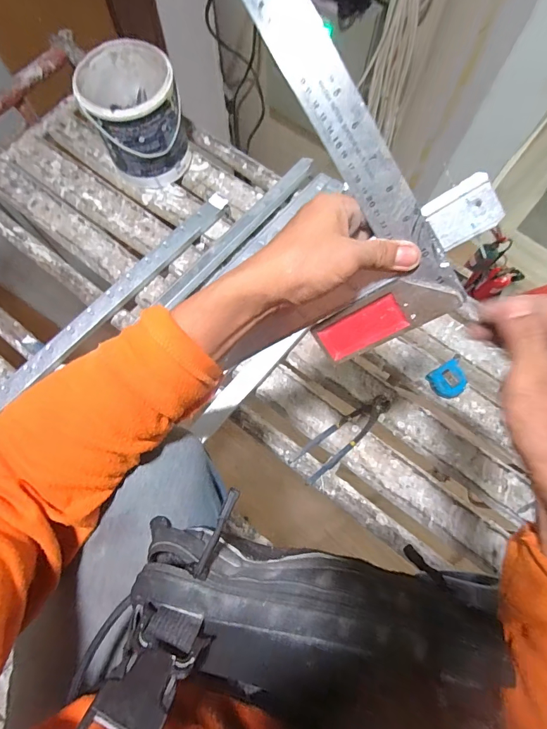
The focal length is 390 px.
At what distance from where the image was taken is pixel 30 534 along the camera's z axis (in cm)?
24.0

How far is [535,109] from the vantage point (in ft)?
3.828

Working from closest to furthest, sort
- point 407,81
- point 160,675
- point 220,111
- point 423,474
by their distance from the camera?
point 160,675, point 423,474, point 407,81, point 220,111

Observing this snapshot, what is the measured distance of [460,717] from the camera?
0.638ft

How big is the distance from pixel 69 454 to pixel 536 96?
1534mm

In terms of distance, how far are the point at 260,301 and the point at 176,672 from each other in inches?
8.73

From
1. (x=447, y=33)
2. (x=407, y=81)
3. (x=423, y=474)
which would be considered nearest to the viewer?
(x=423, y=474)

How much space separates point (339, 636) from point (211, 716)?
0.121m

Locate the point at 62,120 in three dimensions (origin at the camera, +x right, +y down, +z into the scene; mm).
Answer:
(-506, -585, 923)

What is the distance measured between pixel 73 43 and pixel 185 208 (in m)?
0.601

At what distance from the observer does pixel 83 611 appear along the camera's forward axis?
0.930ft

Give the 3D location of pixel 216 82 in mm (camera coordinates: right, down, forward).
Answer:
(-297, -1463, 1998)

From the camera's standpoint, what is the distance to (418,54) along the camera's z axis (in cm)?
139.7

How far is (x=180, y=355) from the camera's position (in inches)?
10.50

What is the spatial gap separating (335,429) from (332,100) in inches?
21.12

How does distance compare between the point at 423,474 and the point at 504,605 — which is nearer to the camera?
the point at 504,605

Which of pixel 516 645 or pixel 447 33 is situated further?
pixel 447 33

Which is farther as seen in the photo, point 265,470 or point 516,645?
point 265,470

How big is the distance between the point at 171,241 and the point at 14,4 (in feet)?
3.818

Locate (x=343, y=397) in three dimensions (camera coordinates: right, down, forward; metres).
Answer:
(0.134, 0.062, 0.737)

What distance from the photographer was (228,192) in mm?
880

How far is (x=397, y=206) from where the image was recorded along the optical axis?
11.47 inches

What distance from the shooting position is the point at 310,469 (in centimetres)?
68.7
